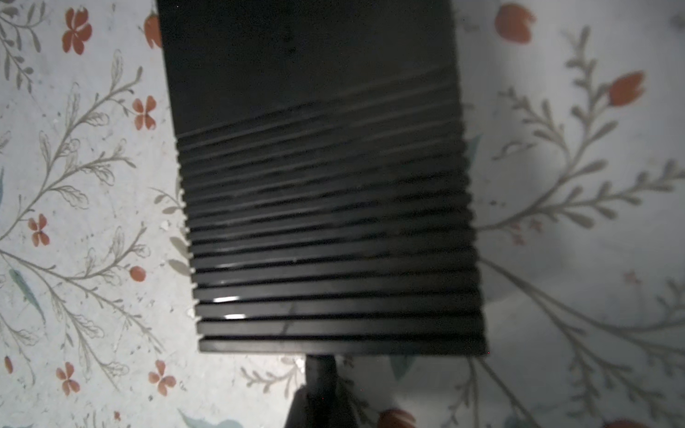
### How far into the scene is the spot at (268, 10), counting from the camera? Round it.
approx. 7 cm

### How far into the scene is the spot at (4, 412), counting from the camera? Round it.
approx. 14 cm

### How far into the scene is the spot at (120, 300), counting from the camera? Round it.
approx. 12 cm

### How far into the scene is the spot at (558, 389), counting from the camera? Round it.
approx. 8 cm

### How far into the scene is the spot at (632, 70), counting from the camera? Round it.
approx. 7 cm

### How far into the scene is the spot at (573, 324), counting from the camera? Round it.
approx. 8 cm

